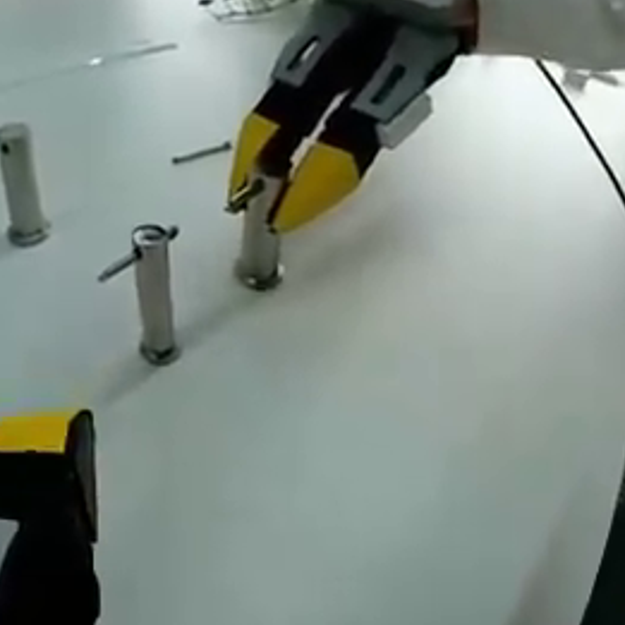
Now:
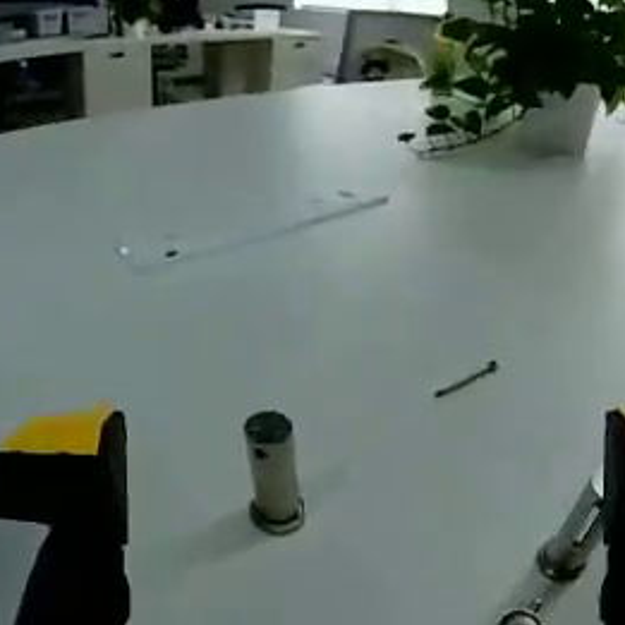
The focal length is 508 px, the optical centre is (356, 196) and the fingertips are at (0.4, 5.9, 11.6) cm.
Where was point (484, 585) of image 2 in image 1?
[187, 289]
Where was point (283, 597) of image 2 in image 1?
[21, 287]
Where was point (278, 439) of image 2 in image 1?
[20, 140]
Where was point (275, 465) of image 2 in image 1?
[17, 161]
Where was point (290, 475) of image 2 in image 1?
[31, 175]
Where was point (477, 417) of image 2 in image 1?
[204, 176]
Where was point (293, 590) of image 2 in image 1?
[30, 282]
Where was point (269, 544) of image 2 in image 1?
[18, 253]
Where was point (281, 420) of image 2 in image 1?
[24, 128]
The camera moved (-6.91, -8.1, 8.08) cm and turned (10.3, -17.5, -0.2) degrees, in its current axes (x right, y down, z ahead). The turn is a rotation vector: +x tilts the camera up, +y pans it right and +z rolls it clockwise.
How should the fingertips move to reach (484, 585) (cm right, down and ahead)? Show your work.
In image 1: (187, 289)
Lens distortion: too large to triangulate
Depth ≈ 17.0 cm
Right of the camera ≈ 5.6 cm
Down from the camera ≈ 17.2 cm
Offset = (right, down, depth) − fingertips = (5.6, 17.2, 17.0) − (0.4, 5.9, 11.6) = (5.2, 11.3, 5.4) cm
Would the fingertips close on that exact spot? no
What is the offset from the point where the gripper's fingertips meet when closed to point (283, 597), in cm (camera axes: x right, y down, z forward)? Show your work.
In image 1: (21, 287)
Lens distortion: too large to triangulate
Depth ≈ 16.3 cm
Right of the camera ≈ -3.1 cm
Down from the camera ≈ 16.9 cm
Offset = (right, down, depth) − fingertips = (-3.1, 16.9, 16.3) − (0.4, 5.9, 11.6) = (-3.5, 11.0, 4.7) cm
Would the fingertips close on that exact spot? no
